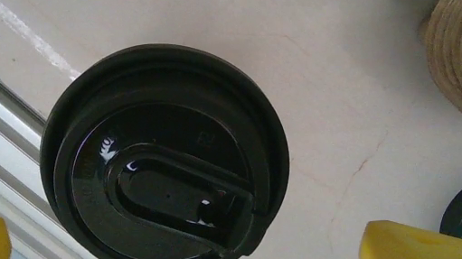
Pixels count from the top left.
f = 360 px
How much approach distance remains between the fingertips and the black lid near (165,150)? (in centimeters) It's 2.3 cm.
